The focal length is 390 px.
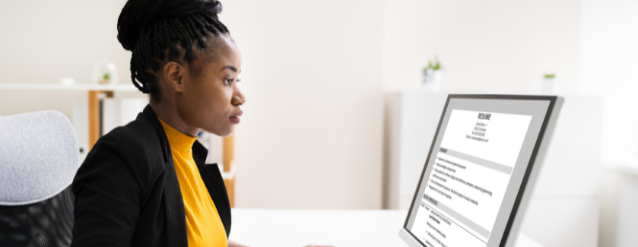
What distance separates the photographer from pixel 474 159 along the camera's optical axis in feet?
2.23

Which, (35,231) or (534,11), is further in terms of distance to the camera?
(534,11)

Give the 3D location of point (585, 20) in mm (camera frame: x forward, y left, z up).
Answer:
(2615, -1788, 695)

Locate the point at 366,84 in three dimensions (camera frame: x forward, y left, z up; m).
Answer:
(2.39, -0.29, 0.24)

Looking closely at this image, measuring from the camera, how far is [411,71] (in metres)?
2.61

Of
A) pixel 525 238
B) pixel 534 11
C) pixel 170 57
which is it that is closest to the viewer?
pixel 170 57

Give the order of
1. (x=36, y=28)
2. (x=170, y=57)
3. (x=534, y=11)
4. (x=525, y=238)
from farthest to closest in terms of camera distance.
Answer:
(x=534, y=11) > (x=36, y=28) > (x=525, y=238) > (x=170, y=57)

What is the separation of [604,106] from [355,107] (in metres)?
1.71

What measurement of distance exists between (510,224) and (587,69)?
2.64 meters

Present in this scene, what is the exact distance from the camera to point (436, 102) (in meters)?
2.24

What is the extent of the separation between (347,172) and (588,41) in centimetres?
186

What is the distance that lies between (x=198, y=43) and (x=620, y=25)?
2906 mm

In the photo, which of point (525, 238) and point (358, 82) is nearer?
point (525, 238)

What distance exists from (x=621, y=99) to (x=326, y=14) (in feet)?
6.62

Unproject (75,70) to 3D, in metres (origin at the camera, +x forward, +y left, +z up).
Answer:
(2.22, 1.39, 0.30)

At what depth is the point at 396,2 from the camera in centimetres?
256

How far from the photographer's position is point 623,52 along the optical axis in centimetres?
254

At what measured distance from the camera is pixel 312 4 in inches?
92.4

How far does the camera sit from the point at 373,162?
245cm

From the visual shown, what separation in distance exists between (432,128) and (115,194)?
6.44 feet

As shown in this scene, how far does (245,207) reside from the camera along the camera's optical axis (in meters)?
2.44

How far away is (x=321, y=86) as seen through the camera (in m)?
2.38

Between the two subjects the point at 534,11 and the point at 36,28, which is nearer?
the point at 36,28
